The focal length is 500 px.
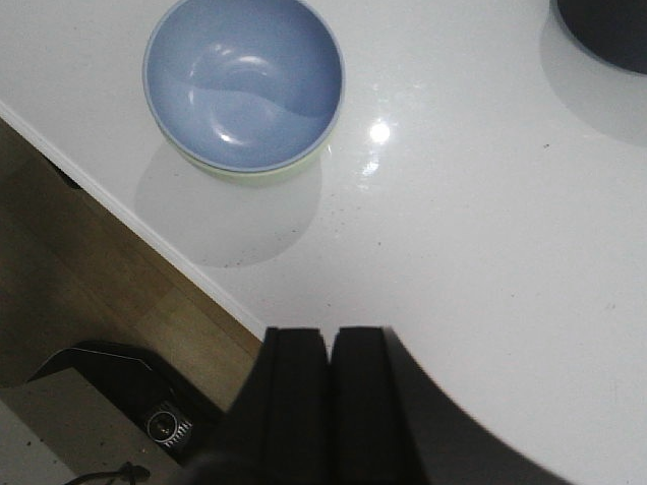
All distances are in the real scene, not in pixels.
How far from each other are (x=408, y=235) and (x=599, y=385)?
168 millimetres

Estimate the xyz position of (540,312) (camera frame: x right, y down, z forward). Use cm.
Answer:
(15.8, 5.1, 37.1)

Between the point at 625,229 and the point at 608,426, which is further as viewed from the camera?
the point at 625,229

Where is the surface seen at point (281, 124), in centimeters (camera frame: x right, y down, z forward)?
(-3.3, -9.1, 38.6)

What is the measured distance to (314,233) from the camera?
1.246 feet

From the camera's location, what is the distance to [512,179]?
1.329 ft

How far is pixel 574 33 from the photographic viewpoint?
453mm

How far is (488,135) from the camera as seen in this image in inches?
16.43

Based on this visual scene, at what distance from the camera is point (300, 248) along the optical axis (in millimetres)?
375

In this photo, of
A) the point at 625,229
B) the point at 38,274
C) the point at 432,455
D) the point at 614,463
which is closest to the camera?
the point at 432,455

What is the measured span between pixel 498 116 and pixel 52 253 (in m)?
1.051

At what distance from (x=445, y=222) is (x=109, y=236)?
968mm

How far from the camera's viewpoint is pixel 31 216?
45.84 inches

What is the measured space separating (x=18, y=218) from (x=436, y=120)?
1.090m

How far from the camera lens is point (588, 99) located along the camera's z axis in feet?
1.432

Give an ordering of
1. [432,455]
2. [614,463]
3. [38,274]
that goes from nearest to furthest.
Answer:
1. [432,455]
2. [614,463]
3. [38,274]

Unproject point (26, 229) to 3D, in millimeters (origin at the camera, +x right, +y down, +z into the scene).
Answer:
(-679, -31, 1153)

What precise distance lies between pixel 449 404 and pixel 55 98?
0.422 metres

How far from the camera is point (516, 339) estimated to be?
1.192 feet

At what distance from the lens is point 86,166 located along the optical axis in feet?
1.269

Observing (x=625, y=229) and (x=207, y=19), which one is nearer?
(x=207, y=19)

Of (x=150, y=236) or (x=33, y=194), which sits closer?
(x=150, y=236)

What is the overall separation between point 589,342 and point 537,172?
136mm
